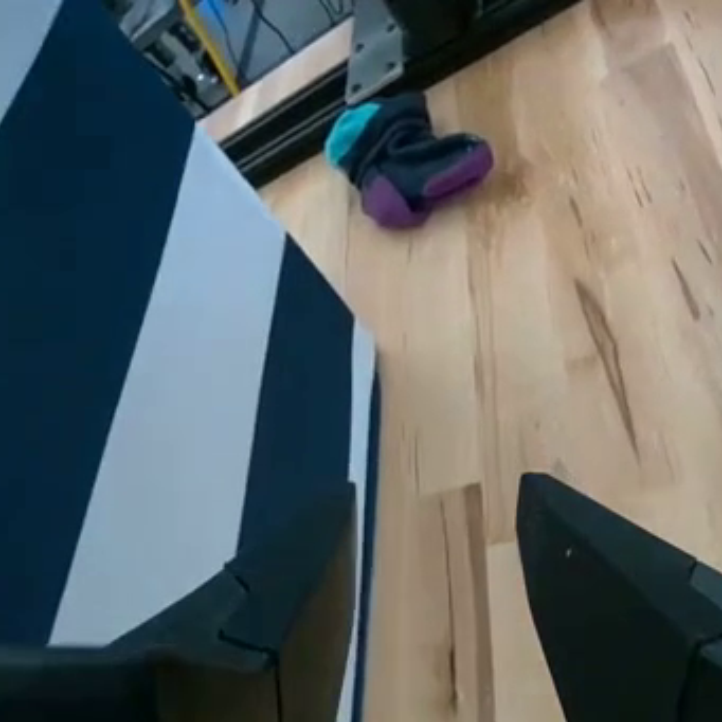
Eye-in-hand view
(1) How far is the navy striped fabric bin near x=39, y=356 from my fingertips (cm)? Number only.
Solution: 13.0
